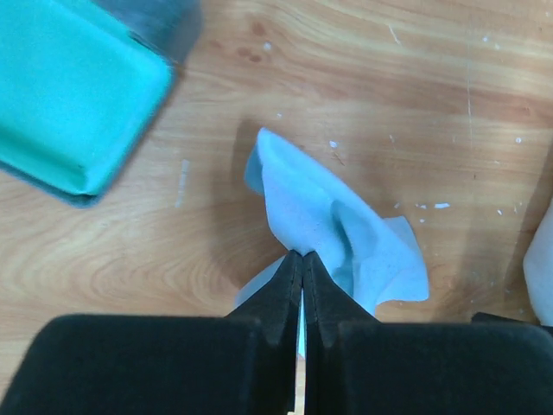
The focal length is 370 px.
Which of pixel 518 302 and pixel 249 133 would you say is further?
pixel 518 302

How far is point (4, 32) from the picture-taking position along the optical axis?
0.463 feet

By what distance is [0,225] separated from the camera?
0.526 feet

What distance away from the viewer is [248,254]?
0.18 metres

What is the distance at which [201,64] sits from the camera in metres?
0.15

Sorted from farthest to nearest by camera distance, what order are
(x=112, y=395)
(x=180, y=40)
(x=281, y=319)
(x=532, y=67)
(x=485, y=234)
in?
1. (x=485, y=234)
2. (x=532, y=67)
3. (x=180, y=40)
4. (x=281, y=319)
5. (x=112, y=395)

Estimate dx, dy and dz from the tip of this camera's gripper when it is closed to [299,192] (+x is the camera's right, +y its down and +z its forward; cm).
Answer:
(-0.2, -2.6, 0.4)

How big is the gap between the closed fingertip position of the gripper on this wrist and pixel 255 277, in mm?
45

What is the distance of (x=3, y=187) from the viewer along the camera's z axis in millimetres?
156

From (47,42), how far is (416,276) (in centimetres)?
18.7

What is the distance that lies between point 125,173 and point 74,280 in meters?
0.05

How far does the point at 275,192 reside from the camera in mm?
153

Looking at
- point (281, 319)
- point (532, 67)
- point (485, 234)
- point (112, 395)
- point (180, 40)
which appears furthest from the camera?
point (485, 234)

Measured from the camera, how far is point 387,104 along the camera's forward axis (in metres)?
0.17

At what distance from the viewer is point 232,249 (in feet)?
0.59

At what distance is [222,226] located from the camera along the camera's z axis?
0.18 m

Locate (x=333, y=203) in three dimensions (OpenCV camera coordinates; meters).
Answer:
(0.024, -0.002, 0.156)

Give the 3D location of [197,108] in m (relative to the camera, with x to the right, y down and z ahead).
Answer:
(-0.033, -0.041, 0.159)

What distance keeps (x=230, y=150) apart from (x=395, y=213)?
3.52 inches

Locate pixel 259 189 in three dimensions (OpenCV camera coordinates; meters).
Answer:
(-0.007, -0.008, 0.172)

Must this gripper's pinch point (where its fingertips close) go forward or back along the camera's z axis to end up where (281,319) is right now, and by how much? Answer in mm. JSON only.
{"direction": "back", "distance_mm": 68}

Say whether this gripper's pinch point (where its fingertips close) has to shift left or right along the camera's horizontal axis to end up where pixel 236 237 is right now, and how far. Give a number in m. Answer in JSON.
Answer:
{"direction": "left", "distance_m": 0.030}

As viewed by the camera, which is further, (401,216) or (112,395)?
(401,216)

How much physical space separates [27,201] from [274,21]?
0.411 ft

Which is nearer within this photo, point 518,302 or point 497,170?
point 497,170

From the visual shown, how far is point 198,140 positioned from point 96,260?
70 mm

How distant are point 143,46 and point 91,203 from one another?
6.3cm
